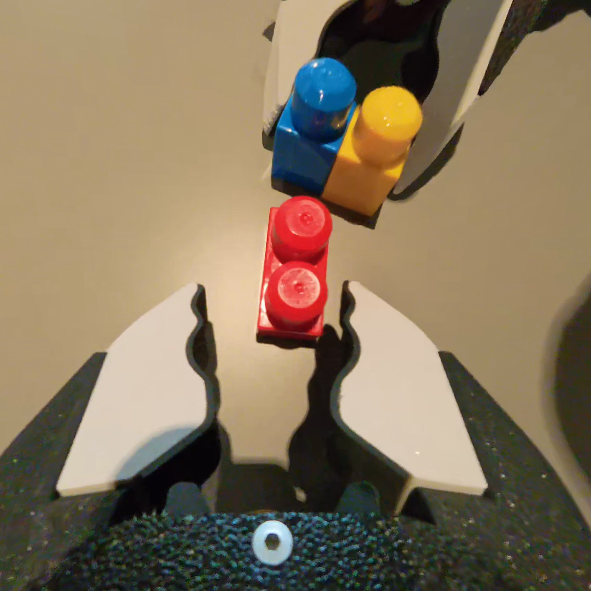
- How much distance separates the camera from the spot at (475, 265)? I need it in millimeters. Tell me briefly.
- Somewhere near 202 millimeters.
- What's the distance from my viewpoint to the spot at (221, 166)? I need it in millimeters. Tell me briefly.
- 196 millimeters from the camera.
- Farther one, the spot at (163, 154) or the spot at (435, 397)? Tell me briefly.
- The spot at (163, 154), by depth.
- Identify whichever of the spot at (536, 437) and the spot at (87, 486) lies farther from the camera. Answer in a sentence.
- It's the spot at (536, 437).
